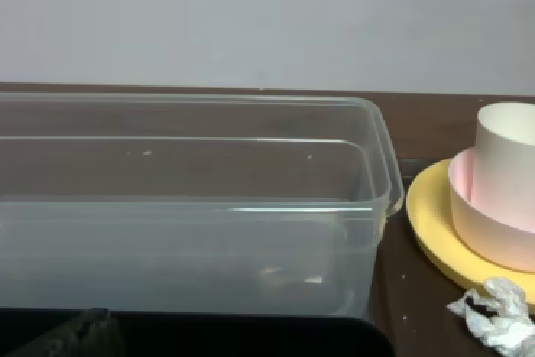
How far apart sideways are the gripper tips and the white tissue at [508, 331], and in what direction?
a: right 10.3 cm b: left 10.3 cm
a
In the direction the fingers point, how far is the white tissue at [508, 331] ahead of the jaws?
a: 24.1 cm b: 12.9 cm
b
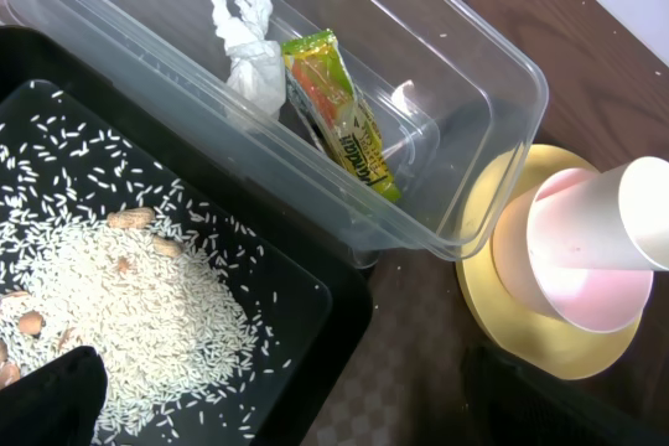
How far apart sideways are the gripper tips and the yellow plate at [570, 352], and in what direction?
a: right 22.9 cm b: left 22.9 cm
a
In the direction the fingers point, how far is the yellow plate at [570, 352] ahead of the jaws?
a: 10.4 cm b: 27.0 cm c: 16.7 cm d: 43.6 cm
c
